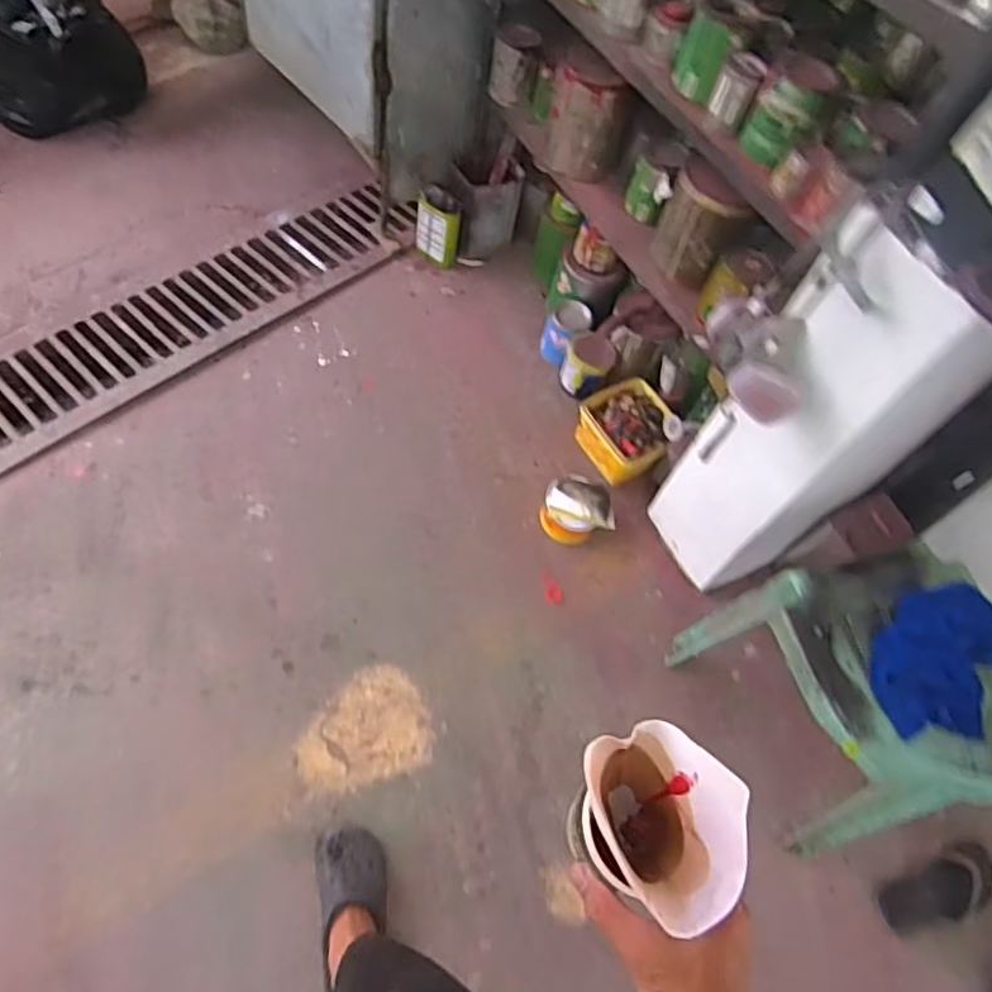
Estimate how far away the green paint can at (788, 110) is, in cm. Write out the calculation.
Endpoints: (818, 58), (757, 164)
True span ~ 20.1 cm
Span in the image = sqrt((818 - 757)**2 + (164 - 58)**2) = 122 px
Focal length ~ 720 px
Distance = focal length * true span / span in the image = 720 * 20.1 / 122 = 118.6 cm
